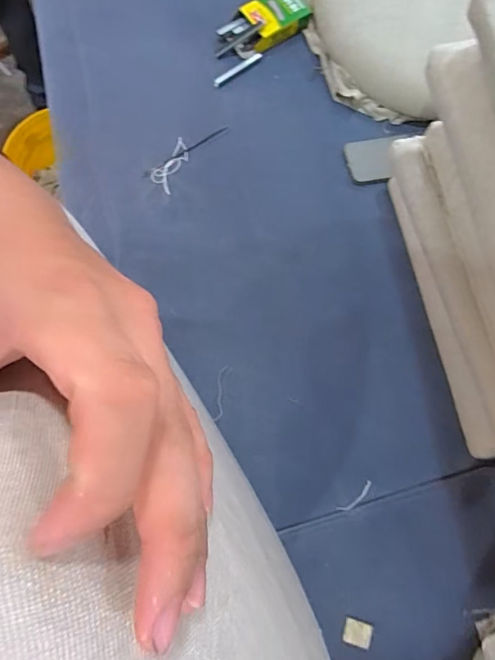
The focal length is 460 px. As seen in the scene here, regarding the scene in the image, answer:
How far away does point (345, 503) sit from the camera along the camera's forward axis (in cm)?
67.6

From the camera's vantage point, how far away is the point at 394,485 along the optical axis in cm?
68.0

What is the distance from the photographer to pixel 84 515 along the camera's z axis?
12.3cm

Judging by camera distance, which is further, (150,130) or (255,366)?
(150,130)

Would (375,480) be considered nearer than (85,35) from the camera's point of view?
Yes

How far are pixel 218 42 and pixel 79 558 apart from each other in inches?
34.00

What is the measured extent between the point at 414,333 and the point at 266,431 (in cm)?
26.8

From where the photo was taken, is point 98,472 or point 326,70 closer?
point 98,472

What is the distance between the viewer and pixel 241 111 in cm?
76.2

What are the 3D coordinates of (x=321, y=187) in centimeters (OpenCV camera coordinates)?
(12.4, -24.0, 74.2)

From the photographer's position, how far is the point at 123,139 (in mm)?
768

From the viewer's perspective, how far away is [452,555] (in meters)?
0.659

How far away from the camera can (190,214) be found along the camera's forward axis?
73.0 cm

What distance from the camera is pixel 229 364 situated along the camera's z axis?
684 mm

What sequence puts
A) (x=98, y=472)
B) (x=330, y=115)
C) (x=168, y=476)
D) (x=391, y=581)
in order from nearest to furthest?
1. (x=98, y=472)
2. (x=168, y=476)
3. (x=391, y=581)
4. (x=330, y=115)

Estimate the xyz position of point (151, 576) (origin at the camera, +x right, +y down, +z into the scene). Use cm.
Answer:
(-2.5, 6.6, 13.8)

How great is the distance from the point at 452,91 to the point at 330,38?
16.06 inches

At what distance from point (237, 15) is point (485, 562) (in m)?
0.963

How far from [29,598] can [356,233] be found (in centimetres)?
68.2

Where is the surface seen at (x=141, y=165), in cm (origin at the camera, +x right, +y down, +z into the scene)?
(-17.2, -27.2, 74.6)

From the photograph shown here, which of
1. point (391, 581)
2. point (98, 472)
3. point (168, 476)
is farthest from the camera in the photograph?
point (391, 581)

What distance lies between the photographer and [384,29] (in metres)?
0.739

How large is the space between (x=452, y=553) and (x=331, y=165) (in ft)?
2.002
